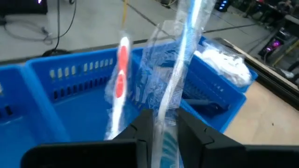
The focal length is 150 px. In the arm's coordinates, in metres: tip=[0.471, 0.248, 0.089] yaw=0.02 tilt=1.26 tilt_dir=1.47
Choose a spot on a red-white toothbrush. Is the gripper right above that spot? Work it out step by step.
Red-white toothbrush: pixel (122, 84)
Where the gripper would land: (164, 112)
Gap right in the image ≈ -0.032 m
Gap up in the image ≈ 0.059 m
Image right, in the arm's axes = (cos(yaw), sin(yaw)) = (cos(0.02), sin(0.02)) = (1.000, 0.020)
Image up, in the arm's axes = (-sin(yaw), cos(yaw)) = (-0.020, 1.000)
Move = gap right × image right + gap up × image up = -0.032 × (1.000, 0.020) + 0.059 × (-0.020, 1.000) = (-0.033, 0.058) m
New position = tip + move = (0.471, 0.248) + (-0.033, 0.058) = (0.438, 0.306) m
Length of the move = √((-0.033)² + 0.058²) = 0.067 m
Lined up (within 0.02 m)? 0.067 ≥ 0.02, so no
